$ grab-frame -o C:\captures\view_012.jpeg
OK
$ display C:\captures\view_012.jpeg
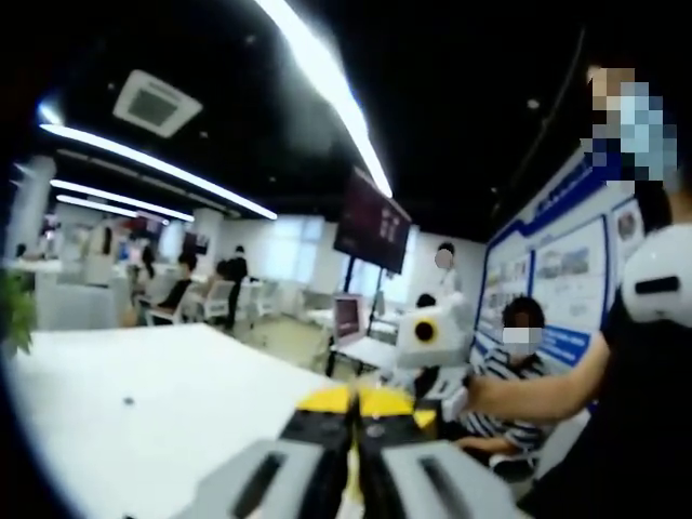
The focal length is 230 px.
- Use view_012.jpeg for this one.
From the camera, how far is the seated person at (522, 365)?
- 67 cm
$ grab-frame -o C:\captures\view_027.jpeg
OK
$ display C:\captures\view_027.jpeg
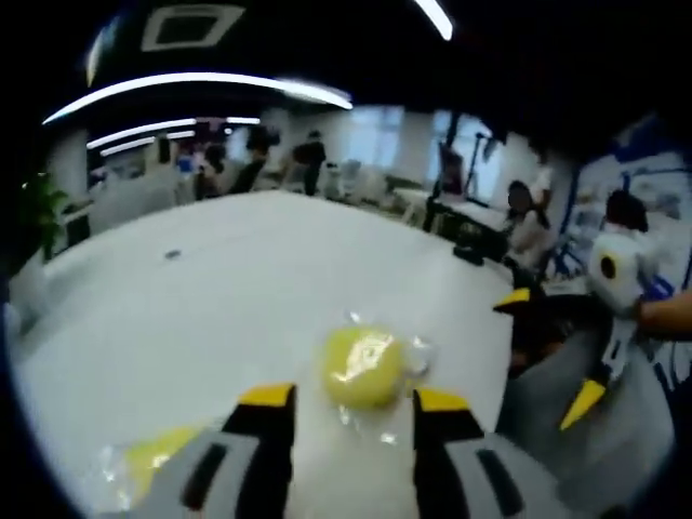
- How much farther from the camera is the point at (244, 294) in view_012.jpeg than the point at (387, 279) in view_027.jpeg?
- 321 cm
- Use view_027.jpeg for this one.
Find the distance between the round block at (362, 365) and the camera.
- 18 cm
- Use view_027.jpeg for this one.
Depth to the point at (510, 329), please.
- 32 cm
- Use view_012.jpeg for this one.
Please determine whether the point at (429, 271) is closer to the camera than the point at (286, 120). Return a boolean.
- false
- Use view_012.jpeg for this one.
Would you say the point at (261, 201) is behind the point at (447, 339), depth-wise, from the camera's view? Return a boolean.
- true
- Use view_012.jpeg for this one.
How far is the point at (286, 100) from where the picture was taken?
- 177 cm
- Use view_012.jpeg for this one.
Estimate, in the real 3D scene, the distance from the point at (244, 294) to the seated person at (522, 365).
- 394 cm
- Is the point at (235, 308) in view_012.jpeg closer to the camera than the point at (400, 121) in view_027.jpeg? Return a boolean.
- true
